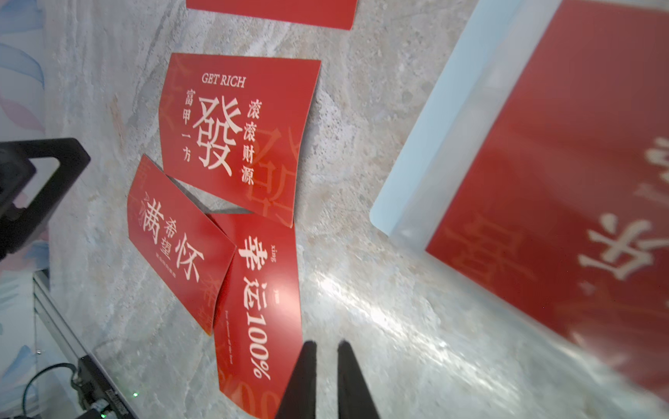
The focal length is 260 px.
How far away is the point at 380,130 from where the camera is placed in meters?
0.135

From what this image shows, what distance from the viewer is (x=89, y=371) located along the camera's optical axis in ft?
1.108

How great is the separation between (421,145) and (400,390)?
12.3 centimetres

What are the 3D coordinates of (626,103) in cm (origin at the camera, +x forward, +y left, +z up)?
(7.9, -8.8, 3.0)

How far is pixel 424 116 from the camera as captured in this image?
12.4 cm

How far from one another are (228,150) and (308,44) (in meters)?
0.084

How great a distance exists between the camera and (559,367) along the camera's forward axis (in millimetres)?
110

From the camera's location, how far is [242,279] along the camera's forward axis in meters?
0.188

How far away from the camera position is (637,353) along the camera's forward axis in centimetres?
8.4

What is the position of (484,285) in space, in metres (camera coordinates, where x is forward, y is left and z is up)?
(0.103, -0.059, -0.028)

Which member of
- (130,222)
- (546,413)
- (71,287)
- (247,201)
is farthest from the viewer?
(71,287)

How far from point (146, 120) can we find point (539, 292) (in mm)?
299

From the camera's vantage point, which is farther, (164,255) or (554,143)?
(164,255)

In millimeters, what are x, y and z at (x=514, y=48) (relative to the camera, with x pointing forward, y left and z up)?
(95, -66, 55)

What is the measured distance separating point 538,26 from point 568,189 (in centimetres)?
5.3

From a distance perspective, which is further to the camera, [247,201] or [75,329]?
[75,329]

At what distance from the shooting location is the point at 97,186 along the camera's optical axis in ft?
0.956

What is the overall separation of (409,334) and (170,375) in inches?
9.93

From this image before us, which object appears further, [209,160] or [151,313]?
[151,313]

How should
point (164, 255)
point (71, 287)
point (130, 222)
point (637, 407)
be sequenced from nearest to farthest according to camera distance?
point (637, 407), point (164, 255), point (130, 222), point (71, 287)

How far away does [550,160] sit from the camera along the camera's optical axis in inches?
3.46

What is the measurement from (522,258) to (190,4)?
25.5 centimetres

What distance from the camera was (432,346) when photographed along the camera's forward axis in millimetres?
134
